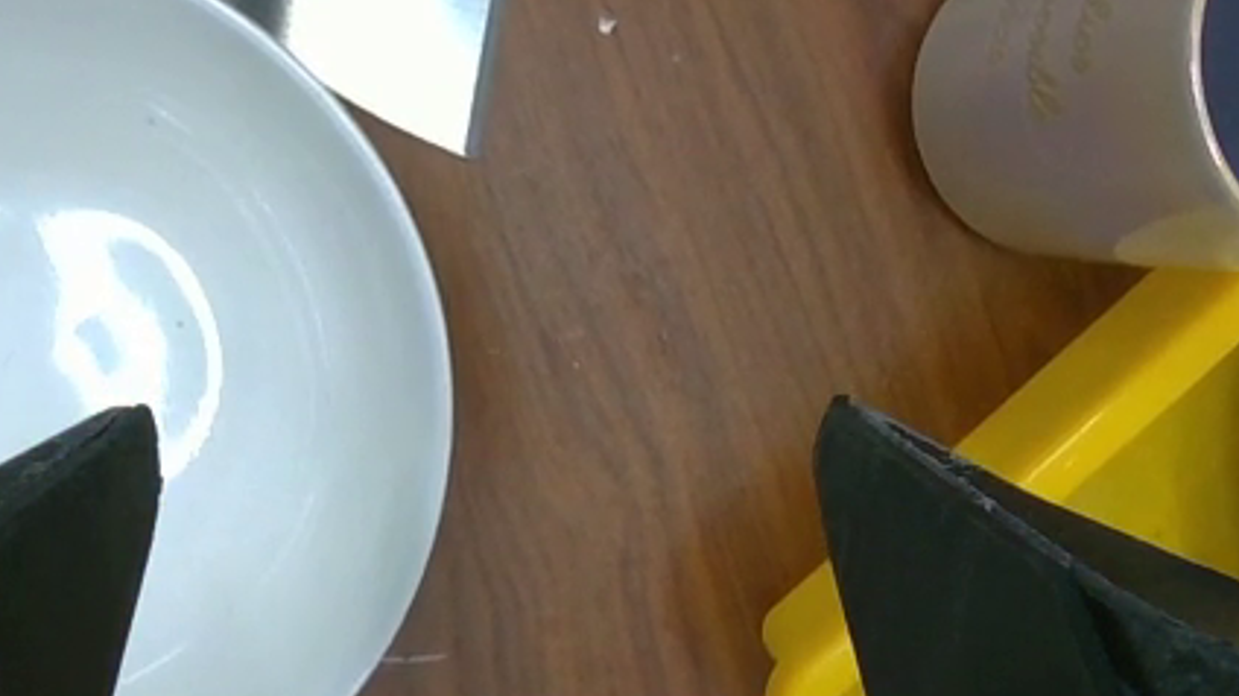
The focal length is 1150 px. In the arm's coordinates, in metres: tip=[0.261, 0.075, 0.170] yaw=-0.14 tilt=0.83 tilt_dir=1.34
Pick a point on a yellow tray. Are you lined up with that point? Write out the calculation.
Yellow tray: at (1070, 440)
Going straight down, the gripper lands at: (447, 365)
Gap right in the image ≈ 0.145 m
Gap up in the image ≈ -0.021 m
Image right, in the arm's axes = (cos(yaw), sin(yaw)) = (cos(-0.14), sin(-0.14)) = (0.990, -0.140)
Image up, in the arm's axes = (-sin(yaw), cos(yaw)) = (0.140, 0.990)
Move = gap right * image right + gap up * image up = 0.145 * (0.990, -0.140) + (-0.021) * (0.140, 0.990) = (0.141, -0.041) m
New position = tip + move = (0.261, 0.075) + (0.141, -0.041) = (0.402, 0.034) m
Length of the move = sqrt(0.141^2 + (-0.041)^2) = 0.147 m
Lined up (within 0.02 m)? 0.147 >= 0.02, so no
